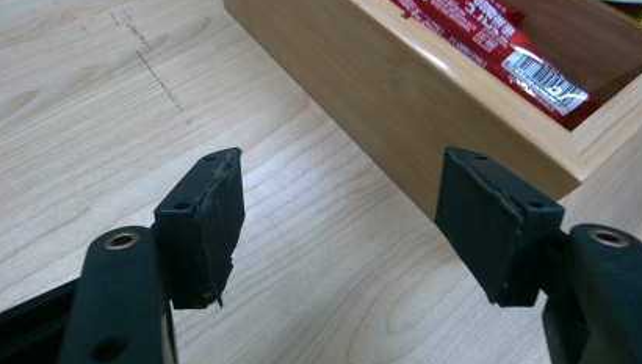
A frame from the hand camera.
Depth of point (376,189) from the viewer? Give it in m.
0.173 metres
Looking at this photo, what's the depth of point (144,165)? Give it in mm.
176 millimetres
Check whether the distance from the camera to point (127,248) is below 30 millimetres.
no
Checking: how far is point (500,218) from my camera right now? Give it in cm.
7.7 centimetres
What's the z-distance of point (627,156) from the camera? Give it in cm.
19.0 centimetres
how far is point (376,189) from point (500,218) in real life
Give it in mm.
97 millimetres
